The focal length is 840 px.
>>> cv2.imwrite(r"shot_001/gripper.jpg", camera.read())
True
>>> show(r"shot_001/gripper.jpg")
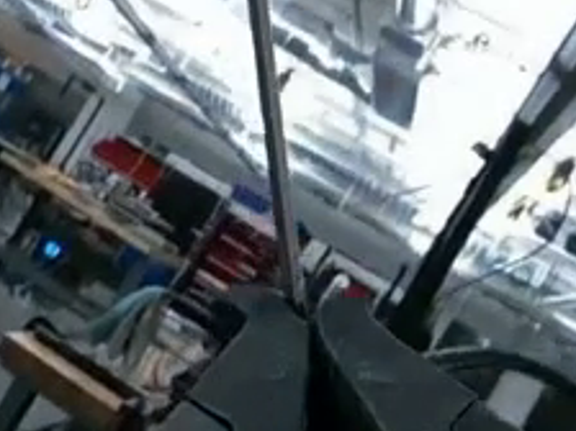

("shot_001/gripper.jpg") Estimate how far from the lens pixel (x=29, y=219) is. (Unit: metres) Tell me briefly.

I'd estimate 4.86m.

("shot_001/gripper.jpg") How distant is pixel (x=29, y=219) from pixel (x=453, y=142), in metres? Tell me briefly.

About 2.56m apart.

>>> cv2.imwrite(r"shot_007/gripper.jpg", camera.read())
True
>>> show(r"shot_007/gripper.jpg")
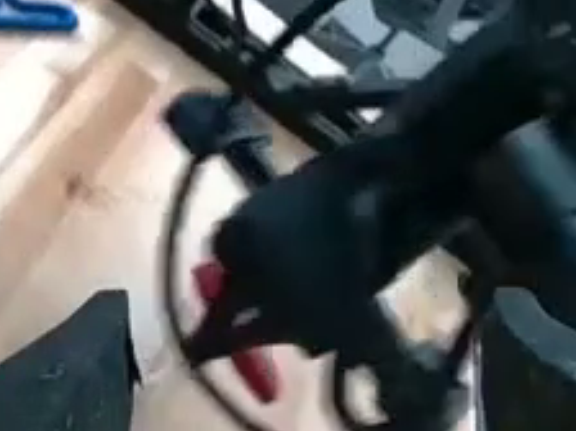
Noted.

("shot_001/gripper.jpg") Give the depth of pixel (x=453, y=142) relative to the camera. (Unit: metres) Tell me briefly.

Roughly 5.01m.

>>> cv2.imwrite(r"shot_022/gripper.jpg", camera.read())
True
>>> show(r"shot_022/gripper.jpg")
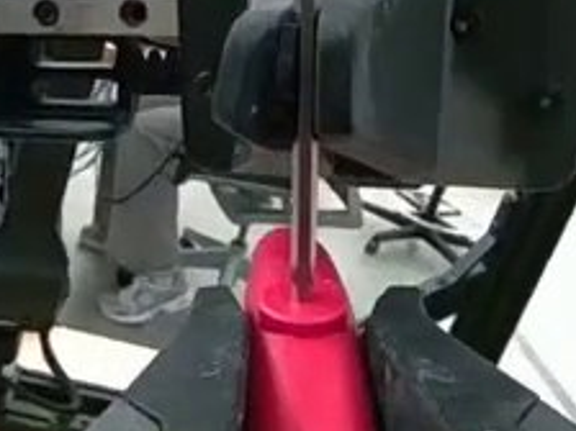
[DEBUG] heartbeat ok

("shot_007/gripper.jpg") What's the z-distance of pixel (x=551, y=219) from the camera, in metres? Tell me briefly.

0.26m from the camera.

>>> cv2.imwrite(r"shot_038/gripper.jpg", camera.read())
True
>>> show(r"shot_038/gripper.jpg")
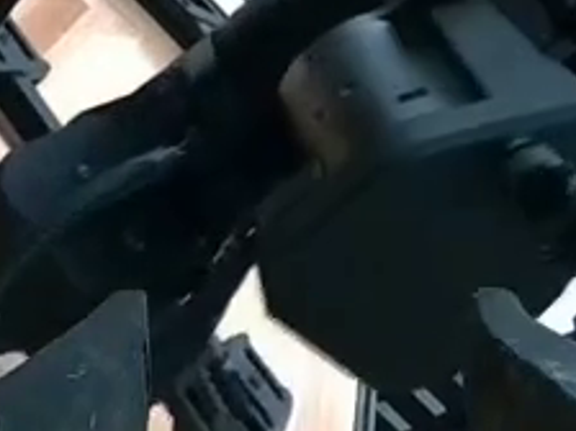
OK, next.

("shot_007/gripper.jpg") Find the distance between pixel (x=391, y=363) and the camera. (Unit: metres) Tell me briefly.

I'd estimate 0.33m.

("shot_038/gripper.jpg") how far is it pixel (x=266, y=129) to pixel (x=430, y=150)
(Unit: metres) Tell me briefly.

The distance is about 0.08m.

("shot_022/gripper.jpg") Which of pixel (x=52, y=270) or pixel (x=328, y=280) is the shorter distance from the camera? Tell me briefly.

Pixel (x=328, y=280), by the look of it.

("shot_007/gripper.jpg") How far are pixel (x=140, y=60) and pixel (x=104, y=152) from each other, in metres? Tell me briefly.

Roughly 0.13m in a straight line.

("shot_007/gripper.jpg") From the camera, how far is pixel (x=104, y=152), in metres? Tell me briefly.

0.54m from the camera.

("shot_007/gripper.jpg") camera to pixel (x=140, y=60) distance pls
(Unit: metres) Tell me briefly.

The depth is 0.63m.

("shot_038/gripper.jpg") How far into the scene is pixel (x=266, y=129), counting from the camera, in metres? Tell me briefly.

It's about 0.23m away.

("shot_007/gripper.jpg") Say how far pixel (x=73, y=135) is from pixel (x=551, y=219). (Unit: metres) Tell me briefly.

Looks like 0.35m.

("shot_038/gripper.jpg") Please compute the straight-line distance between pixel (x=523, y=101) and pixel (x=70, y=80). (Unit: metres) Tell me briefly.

About 0.42m.

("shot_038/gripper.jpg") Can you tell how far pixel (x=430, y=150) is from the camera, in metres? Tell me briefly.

Somewhere near 0.16m.

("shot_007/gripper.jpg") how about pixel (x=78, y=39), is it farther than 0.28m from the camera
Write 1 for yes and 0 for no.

1

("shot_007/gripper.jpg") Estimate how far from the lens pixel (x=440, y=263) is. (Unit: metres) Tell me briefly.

0.73m.

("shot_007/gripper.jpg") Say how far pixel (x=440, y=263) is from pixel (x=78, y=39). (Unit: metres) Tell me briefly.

About 0.36m.

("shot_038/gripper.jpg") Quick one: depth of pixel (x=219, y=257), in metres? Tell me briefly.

It's roughly 0.23m from the lens.

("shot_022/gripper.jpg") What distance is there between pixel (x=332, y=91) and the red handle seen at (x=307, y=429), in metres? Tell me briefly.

The distance is about 0.04m.

